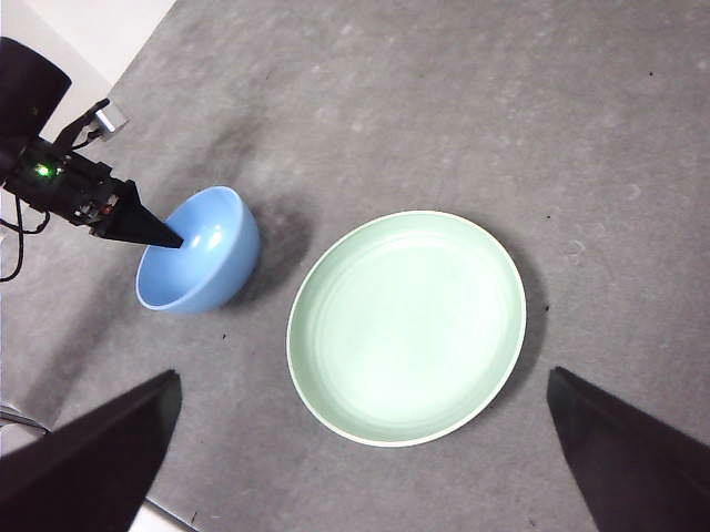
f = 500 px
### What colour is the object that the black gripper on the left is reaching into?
It is light blue.

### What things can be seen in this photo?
A bowl, a plate and a black robot gripper

### left or right of the gripper, the plate at pixel (407,326)?
right

### How far to go forward till I'm level with the bowl at pixel (205,255)?
approx. 390 millimetres

### lateral delta fingertips to the bowl at pixel (205,255)
left: 166 millimetres

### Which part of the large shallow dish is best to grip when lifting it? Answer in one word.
Rim

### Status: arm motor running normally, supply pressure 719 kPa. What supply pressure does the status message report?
719 kPa

